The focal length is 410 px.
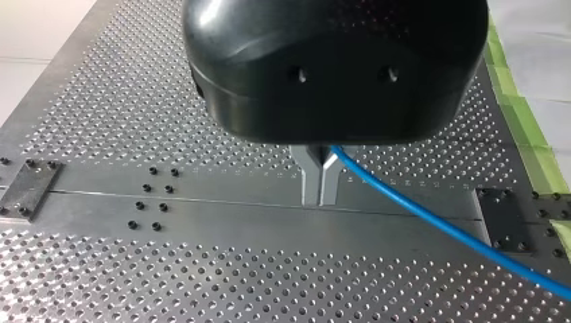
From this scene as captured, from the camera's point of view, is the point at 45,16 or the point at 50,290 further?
the point at 45,16

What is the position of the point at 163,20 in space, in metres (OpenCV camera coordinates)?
(-0.258, -0.314, 0.839)

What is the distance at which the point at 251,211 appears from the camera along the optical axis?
53.5cm

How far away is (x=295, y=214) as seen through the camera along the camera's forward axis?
0.533m

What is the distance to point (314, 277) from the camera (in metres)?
0.476

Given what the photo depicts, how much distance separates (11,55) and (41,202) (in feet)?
1.282

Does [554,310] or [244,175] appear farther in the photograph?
[244,175]

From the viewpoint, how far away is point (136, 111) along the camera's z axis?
66.0 centimetres

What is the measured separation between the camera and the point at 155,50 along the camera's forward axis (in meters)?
0.770

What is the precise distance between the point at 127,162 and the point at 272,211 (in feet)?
0.742

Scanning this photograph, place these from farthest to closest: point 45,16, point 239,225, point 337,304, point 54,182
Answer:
point 45,16
point 54,182
point 239,225
point 337,304

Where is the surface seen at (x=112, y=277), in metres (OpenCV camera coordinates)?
(-0.204, 0.119, 0.471)

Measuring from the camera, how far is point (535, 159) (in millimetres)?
606

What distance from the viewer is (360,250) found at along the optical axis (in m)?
0.500

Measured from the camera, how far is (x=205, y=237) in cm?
50.8

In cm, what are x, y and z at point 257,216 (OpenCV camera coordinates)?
(-4.2, 5.4, 53.1)

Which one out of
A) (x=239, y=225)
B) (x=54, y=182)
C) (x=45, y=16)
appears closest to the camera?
(x=239, y=225)

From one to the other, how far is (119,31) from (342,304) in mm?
680

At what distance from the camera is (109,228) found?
514 mm

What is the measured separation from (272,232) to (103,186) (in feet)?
0.796

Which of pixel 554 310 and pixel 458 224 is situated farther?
pixel 458 224

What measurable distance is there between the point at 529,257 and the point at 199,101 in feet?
1.722

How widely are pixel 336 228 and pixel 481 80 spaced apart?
422 mm
